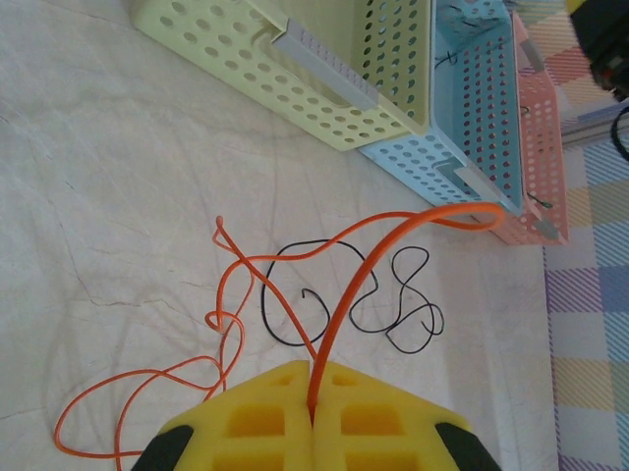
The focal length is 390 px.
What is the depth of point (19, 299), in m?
0.172
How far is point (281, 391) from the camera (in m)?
0.075
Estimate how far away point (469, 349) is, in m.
0.473
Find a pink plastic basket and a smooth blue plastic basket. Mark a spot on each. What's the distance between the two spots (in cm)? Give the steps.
Pink plastic basket: pixel (543, 223), depth ≈ 48.6 cm
Smooth blue plastic basket: pixel (466, 161), depth ≈ 33.3 cm
Offset in the image plane ≈ 16.8 cm
Depth offset = 48.6 - 33.3 = 15.3 cm
Straight-line distance = √(offset in the image plane² + depth offset²) = √(16.8² + 15.3²) = 22.7 cm
